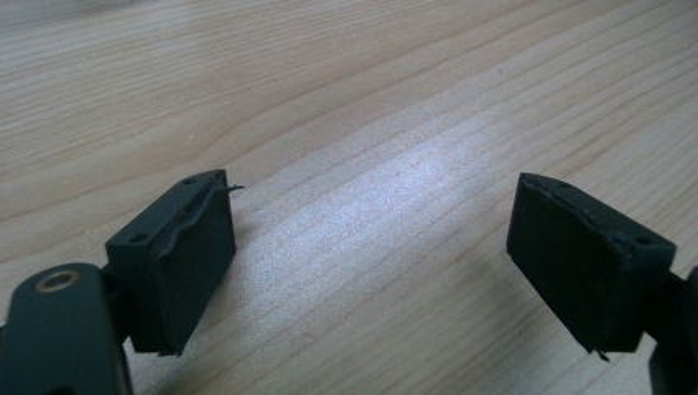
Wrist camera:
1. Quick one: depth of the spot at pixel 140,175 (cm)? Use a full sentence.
The spot at pixel 140,175 lies at roughly 10.9 cm from the camera.
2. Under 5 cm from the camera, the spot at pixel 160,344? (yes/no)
No.
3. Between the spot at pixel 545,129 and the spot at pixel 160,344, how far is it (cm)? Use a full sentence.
A straight line from the spot at pixel 160,344 to the spot at pixel 545,129 would be 14.0 cm long.
